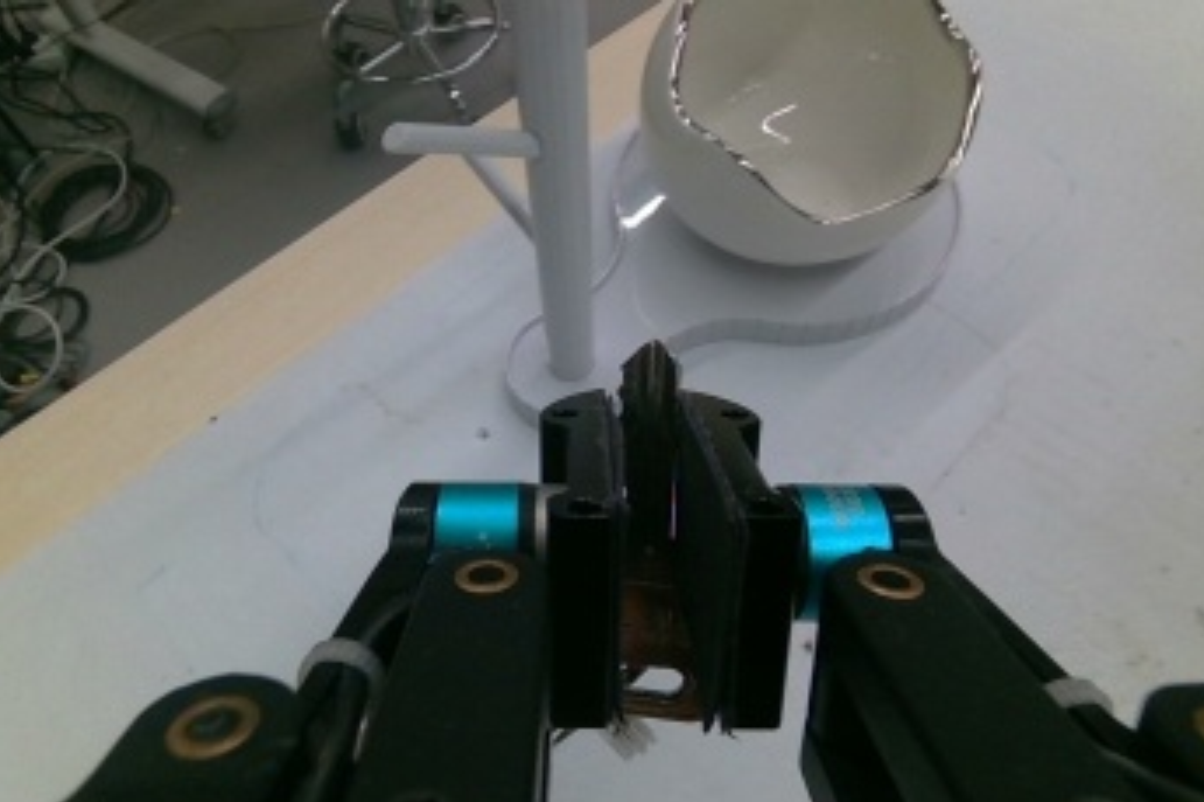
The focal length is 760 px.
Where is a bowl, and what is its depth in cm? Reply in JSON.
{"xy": [810, 96], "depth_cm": 35.6}
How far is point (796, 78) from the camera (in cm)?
35.6
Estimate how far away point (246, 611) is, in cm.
29.4
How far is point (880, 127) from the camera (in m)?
0.341
